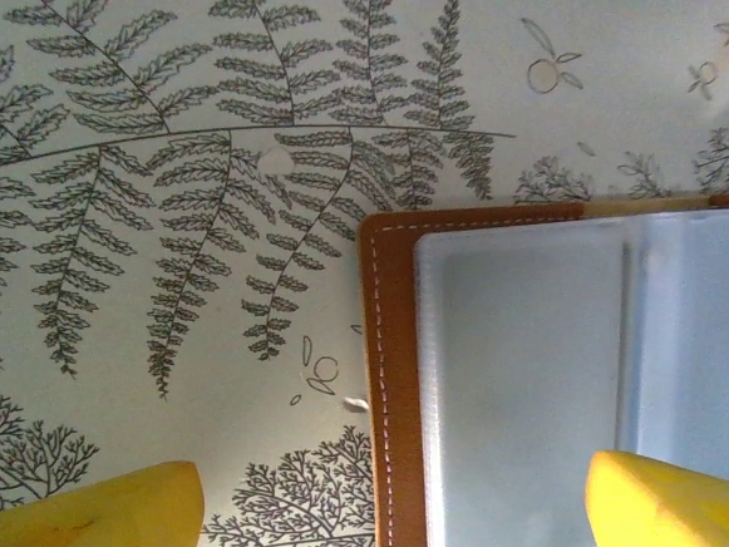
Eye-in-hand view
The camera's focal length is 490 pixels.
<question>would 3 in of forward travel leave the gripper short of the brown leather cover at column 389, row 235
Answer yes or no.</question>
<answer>no</answer>
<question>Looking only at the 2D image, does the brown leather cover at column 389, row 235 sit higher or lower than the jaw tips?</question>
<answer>higher</answer>
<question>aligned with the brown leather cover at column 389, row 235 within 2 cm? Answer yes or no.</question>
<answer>no</answer>
